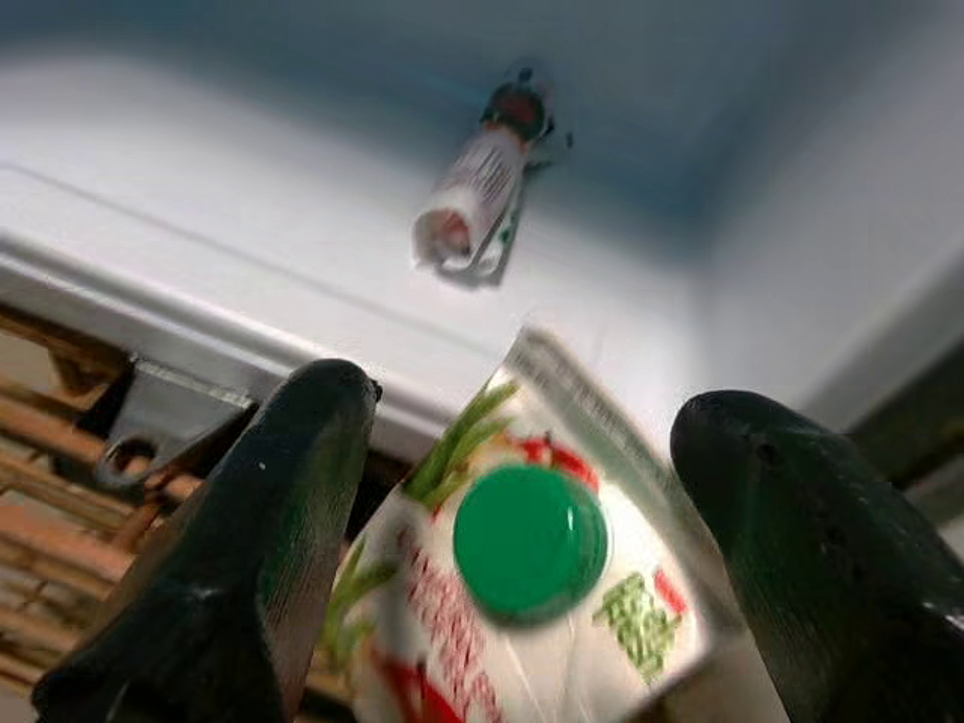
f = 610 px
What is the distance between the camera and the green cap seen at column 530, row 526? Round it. Estimated at 10 centimetres.
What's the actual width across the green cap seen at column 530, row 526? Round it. Somewhere near 3 centimetres.
